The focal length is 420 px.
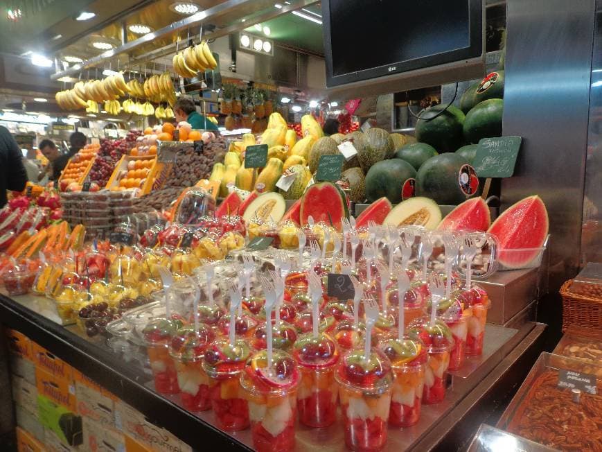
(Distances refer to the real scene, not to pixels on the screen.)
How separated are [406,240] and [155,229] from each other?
136 centimetres

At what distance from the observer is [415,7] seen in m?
2.17

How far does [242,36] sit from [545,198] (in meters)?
6.41

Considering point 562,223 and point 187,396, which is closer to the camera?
point 187,396

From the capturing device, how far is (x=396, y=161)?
226 cm

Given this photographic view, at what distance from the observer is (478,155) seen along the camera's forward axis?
2.02 m

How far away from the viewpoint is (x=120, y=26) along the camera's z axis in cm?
501

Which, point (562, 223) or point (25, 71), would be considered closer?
point (562, 223)

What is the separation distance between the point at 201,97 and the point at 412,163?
4.12 meters

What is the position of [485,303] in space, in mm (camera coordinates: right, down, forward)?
(535, 226, 1204)

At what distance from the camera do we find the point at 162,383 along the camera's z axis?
1099mm

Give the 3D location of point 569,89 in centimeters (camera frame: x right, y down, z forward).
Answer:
(121, -61, 187)

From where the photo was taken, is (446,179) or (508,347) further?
(446,179)

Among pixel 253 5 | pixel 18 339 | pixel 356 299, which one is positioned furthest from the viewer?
pixel 253 5

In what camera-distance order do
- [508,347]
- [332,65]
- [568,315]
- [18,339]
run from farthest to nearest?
[332,65] > [18,339] > [568,315] > [508,347]

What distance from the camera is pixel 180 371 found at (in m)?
1.02

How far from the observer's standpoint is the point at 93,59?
16.6 ft

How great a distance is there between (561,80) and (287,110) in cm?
698

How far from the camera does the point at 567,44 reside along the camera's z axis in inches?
73.6

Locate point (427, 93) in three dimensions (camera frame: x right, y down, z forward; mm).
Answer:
(948, -993, 3128)

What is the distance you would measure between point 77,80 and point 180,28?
480cm

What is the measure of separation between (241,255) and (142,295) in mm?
432

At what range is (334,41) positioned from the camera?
8.52 feet
